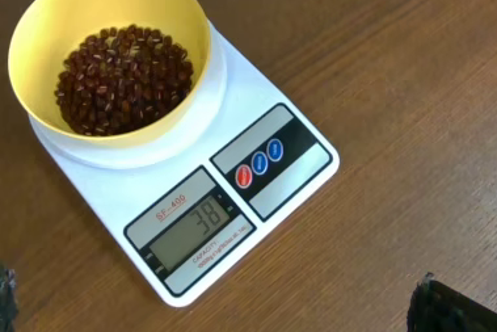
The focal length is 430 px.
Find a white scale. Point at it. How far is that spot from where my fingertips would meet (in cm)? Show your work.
Where the fingertips would meet: at (214, 299), depth ≈ 9.5 cm
White scale: at (189, 194), depth ≈ 28.2 cm
Ahead = object depth - fingertip depth = 28.2 - 9.5 = 18.7 cm
Right of the fingertips ≈ -1.8 cm
Down from the fingertips ≈ -0.4 cm
Distance = sqrt(ahead^2 + right^2 + down^2) = sqrt(18.7^2 + (-1.8)^2 + (-0.4)^2) = 18.8 cm
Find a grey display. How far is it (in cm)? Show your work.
Pixel: (198, 225)
Edges: (159, 258), (220, 206)
Span in pixels = sqrt((220 - 159)^2 + (258 - 206)^2) = 80 px
True span ≈ 5.1 cm
Distance = focal length * true span / span in pixels = 430 * 5.1 / 80 = 27.4 cm
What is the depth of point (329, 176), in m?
0.292
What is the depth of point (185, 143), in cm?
28.3
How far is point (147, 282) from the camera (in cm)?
26.6
